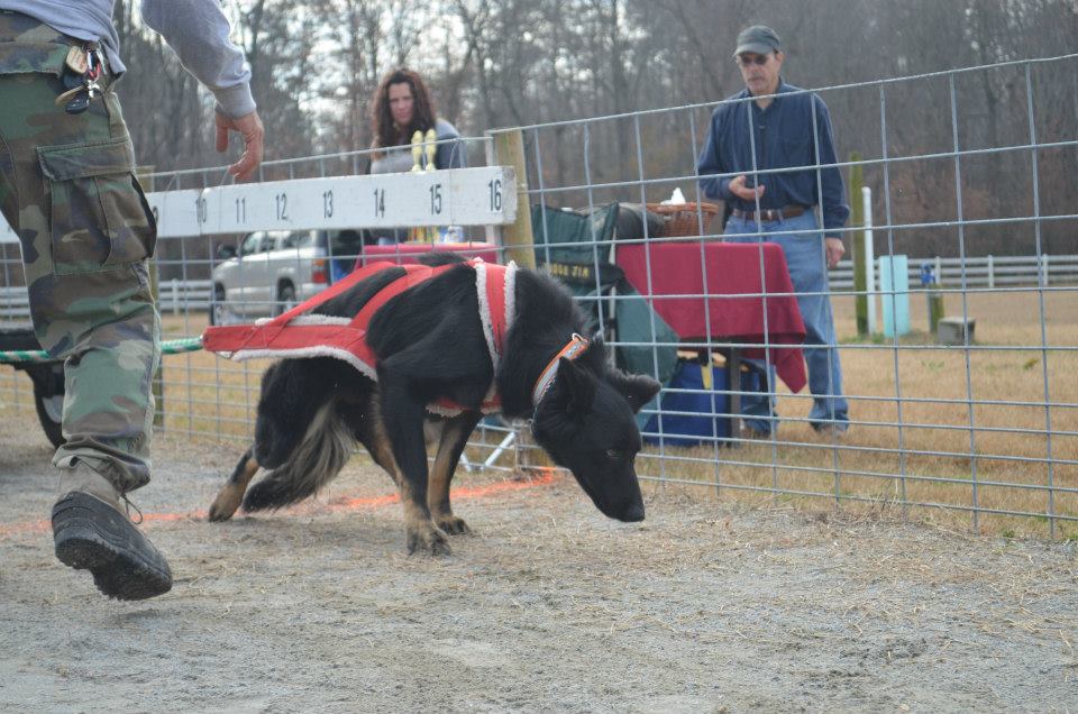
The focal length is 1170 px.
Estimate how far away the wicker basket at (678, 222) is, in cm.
598.4
